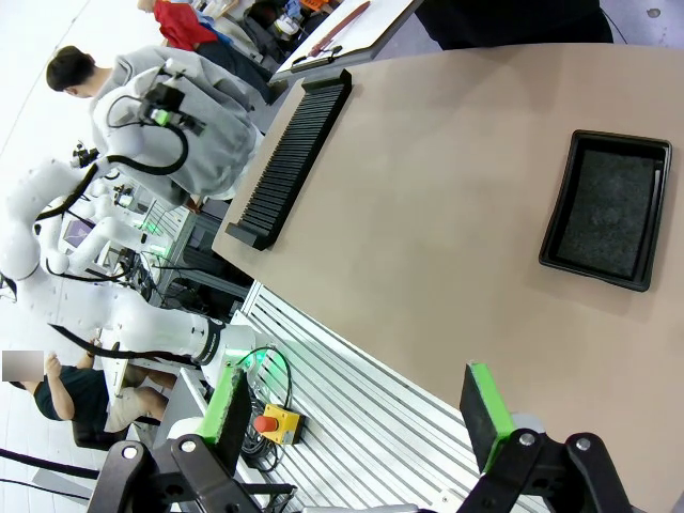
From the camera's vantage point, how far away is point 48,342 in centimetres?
341.0

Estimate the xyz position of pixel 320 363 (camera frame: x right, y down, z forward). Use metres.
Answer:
(-0.052, 0.226, 0.851)

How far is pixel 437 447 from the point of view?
1.944 ft

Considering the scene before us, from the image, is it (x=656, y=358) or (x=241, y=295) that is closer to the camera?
(x=656, y=358)

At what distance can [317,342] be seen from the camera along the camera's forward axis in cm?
87.7

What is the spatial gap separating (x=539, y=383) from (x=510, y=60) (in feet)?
1.733

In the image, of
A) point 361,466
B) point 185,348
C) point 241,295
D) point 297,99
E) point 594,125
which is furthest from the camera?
point 241,295

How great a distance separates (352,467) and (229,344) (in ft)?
1.524

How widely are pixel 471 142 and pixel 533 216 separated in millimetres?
178

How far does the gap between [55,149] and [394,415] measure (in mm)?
4571

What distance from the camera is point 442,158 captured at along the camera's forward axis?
60.4cm

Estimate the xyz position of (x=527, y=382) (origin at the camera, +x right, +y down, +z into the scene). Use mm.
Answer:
(212, 136, 393)

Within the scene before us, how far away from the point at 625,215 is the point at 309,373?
720 mm

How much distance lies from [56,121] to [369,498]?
4709mm

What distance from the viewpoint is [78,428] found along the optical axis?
202.8 cm

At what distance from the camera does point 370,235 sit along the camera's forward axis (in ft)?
2.167

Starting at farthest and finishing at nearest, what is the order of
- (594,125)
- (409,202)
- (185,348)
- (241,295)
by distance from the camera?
(241,295) → (185,348) → (409,202) → (594,125)

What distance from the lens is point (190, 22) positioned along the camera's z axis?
8.075 ft

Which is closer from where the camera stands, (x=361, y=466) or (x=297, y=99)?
(x=361, y=466)

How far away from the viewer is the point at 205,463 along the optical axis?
0.086 metres

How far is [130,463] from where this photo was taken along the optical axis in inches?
3.23

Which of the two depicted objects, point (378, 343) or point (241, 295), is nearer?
point (378, 343)

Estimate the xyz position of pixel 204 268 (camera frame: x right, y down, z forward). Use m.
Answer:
(-0.874, 0.030, 2.324)
